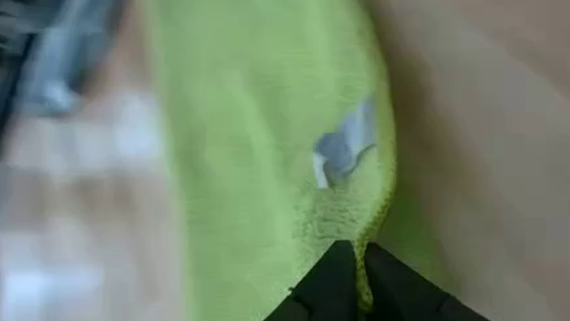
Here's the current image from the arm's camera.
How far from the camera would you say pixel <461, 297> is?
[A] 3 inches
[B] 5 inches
B

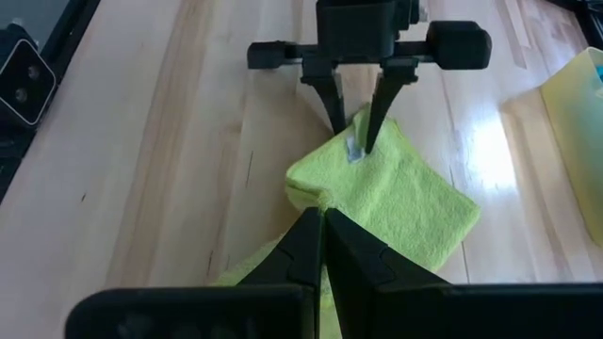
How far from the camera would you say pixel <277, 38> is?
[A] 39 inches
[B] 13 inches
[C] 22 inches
B

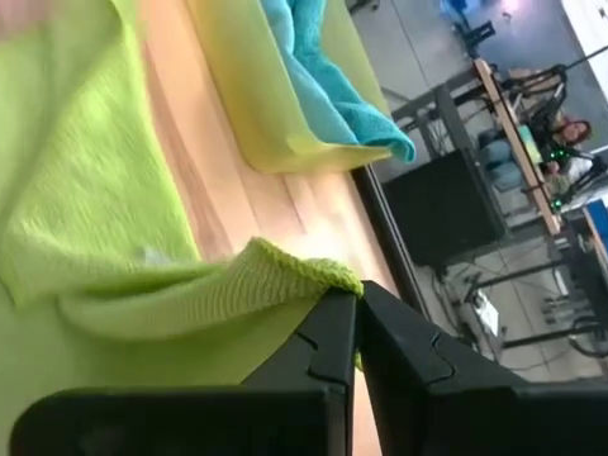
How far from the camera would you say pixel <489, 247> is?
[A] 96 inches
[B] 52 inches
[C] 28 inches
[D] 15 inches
A

